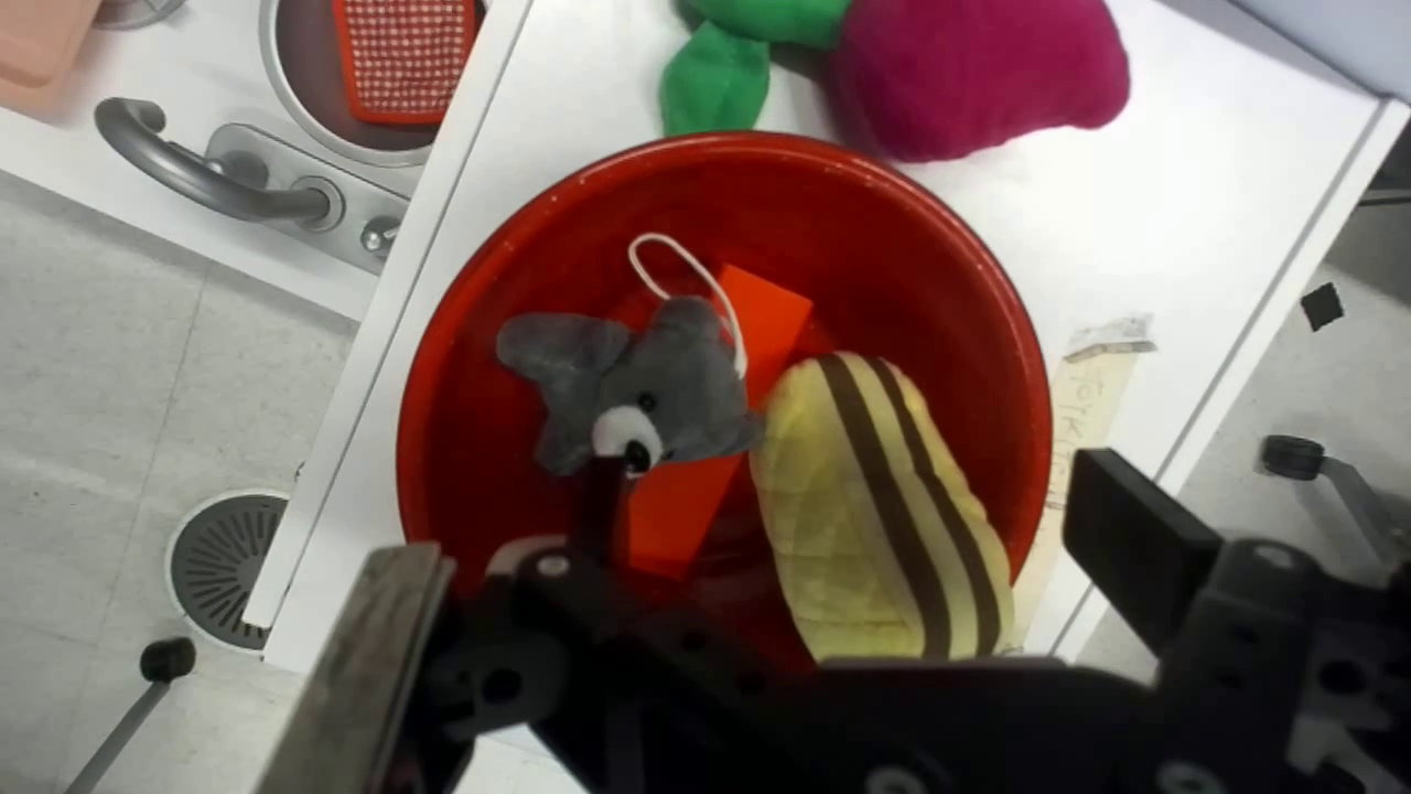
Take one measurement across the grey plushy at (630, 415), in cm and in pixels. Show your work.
Physical span ≈ 3.8 cm
Endpoints: (621, 324), (637, 472)
Span in pixels = √((637 − 621)² + (472 − 324)²) = 149 px
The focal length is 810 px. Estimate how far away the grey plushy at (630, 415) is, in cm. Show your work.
Distance from the camera = focal length × physical span / span in pixels = 810 × 3.8 / 149 = 20.7 cm
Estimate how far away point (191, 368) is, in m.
1.033
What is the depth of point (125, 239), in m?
0.990
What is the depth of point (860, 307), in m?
0.223
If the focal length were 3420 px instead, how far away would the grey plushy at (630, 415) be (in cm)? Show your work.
Distance from the camera = focal length × physical span / span in pixels = 3420 × 3.8 / 149 = 87.2 cm
